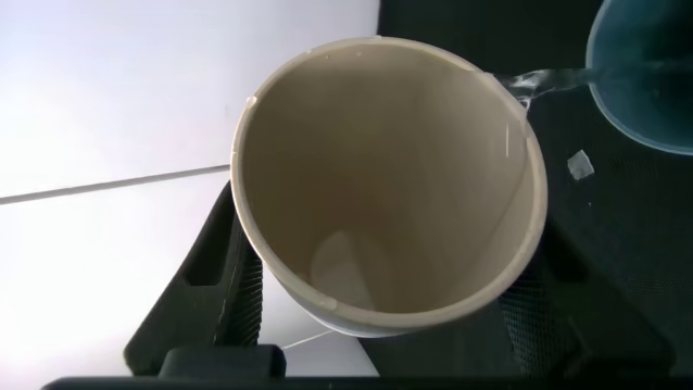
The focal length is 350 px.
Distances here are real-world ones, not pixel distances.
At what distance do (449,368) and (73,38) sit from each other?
20.48 inches

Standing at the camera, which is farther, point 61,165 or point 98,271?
point 98,271

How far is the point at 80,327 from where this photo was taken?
0.448 metres

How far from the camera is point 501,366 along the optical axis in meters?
0.340

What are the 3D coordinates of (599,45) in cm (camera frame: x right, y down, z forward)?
(8.7, -5.2, 12.1)

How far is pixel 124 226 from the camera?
16.03 inches

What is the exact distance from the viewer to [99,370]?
1.613ft

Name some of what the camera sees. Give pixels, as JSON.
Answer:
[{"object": "teal cup", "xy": [651, 74]}, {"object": "beige cup", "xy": [386, 185]}]

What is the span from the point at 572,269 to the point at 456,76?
0.185 ft

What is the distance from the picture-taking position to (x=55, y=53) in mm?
307

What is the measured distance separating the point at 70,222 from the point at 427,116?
1.421ft

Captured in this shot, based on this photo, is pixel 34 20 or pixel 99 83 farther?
pixel 99 83

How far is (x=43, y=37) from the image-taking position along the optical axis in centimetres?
29.8

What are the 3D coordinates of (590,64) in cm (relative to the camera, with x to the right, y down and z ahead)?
(8.6, -4.6, 12.4)

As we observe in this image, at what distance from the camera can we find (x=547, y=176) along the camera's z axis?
0.262 meters

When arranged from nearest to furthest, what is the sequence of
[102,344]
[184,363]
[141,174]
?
[184,363] < [141,174] < [102,344]

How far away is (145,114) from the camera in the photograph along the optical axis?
0.361m

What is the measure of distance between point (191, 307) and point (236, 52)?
357 mm
